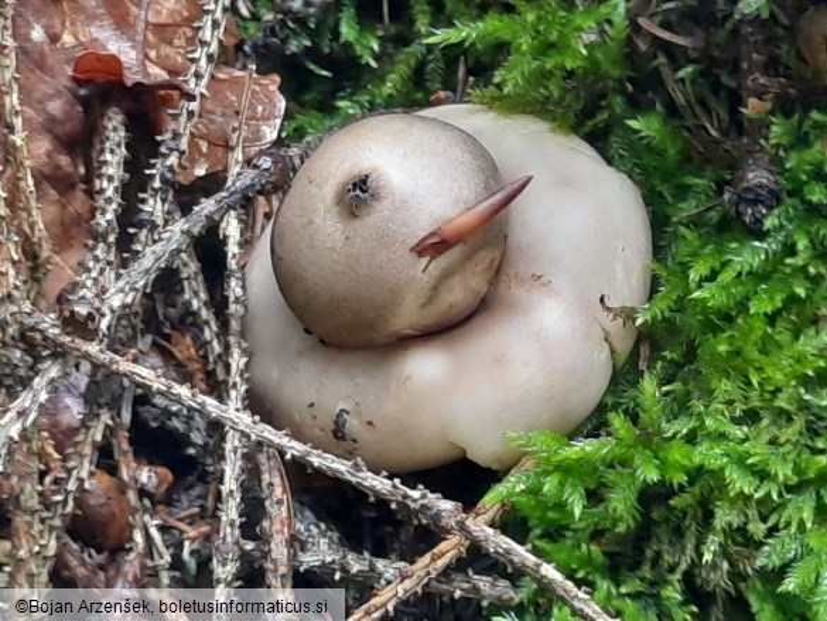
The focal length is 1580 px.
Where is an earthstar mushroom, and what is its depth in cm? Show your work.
Pixel: (453, 311)
Edge pixels: (252, 374), (639, 198)
Apparent size = sqrt((639 - 252)^2 + (374 - 198)^2) = 425 px
Physical size: about 5.9 cm
Distance = focal length * physical size / apparent size = 1580 * 5.9 / 425 = 21.9 cm
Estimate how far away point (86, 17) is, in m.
0.240
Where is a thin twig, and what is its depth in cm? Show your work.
Pixel: (233, 384)
Edge pixels: (229, 587), (250, 74)
Apparent size = sqrt((250 - 229)^2 + (587 - 74)^2) = 513 px
Physical size: about 6.9 cm
Distance = focal length * physical size / apparent size = 1580 * 6.9 / 513 = 21.3 cm
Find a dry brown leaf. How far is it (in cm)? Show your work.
Pixel: (228, 120)
Edge pixels: (180, 180), (274, 74)
Apparent size = sqrt((274 - 180)^2 + (180 - 74)^2) = 142 px
Physical size: about 2.2 cm
Distance = focal length * physical size / apparent size = 1580 * 2.2 / 142 = 24.5 cm
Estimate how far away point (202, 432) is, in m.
0.224
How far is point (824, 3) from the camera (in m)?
0.226
